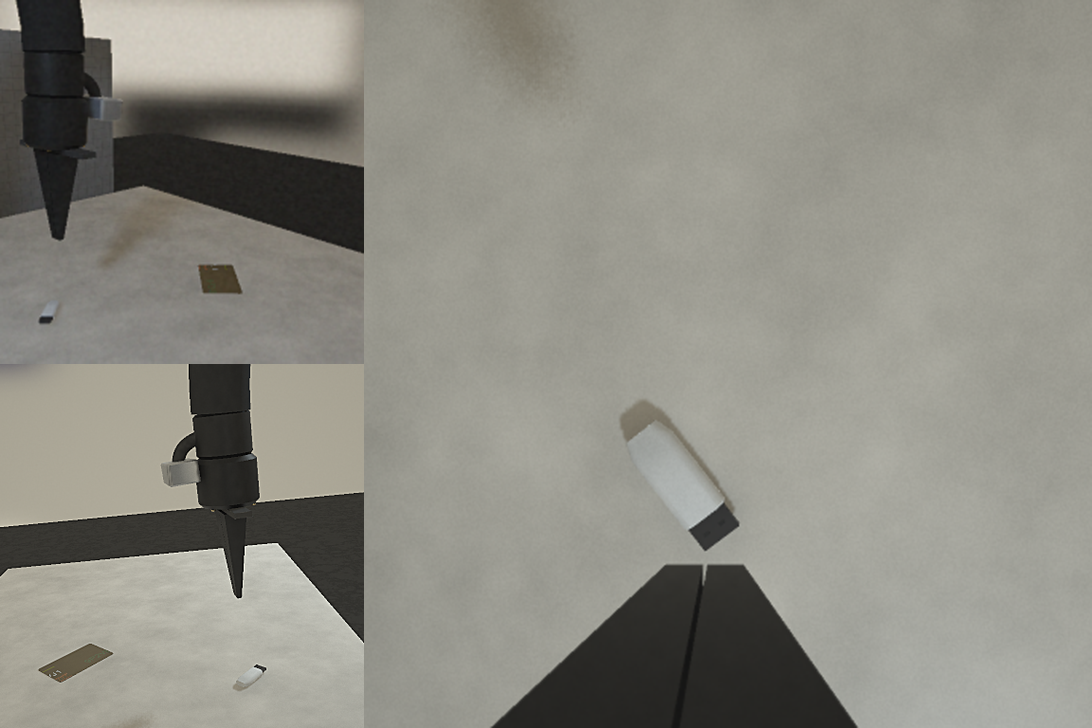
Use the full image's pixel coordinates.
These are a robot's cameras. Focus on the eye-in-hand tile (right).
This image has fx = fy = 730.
The gripper's remaining advance to be level with the plug is 92 millimeters.
With the gripper as reference, the plug sits to the left.
